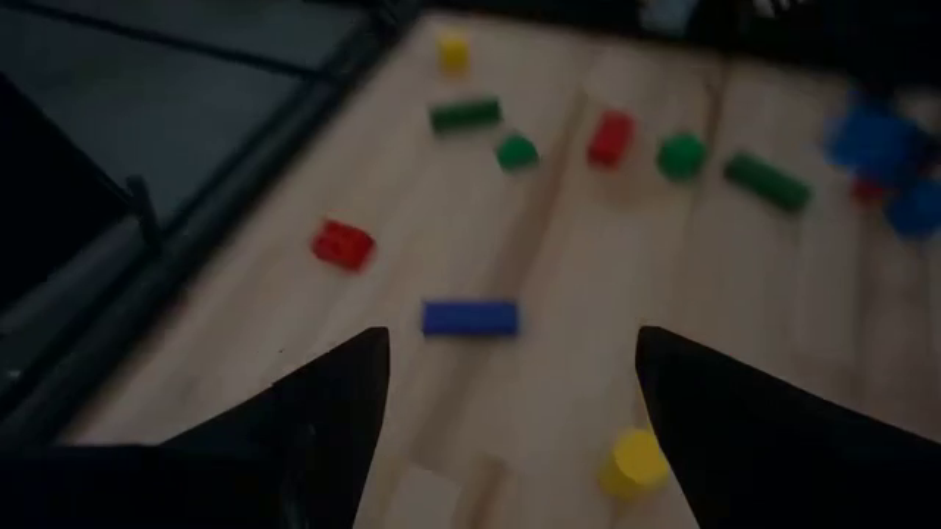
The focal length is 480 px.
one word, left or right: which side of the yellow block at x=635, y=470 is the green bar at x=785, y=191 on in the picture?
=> Right
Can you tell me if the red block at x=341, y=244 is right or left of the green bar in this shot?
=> Left
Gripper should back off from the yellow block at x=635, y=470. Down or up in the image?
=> Up
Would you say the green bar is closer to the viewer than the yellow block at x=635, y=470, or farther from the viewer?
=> Farther
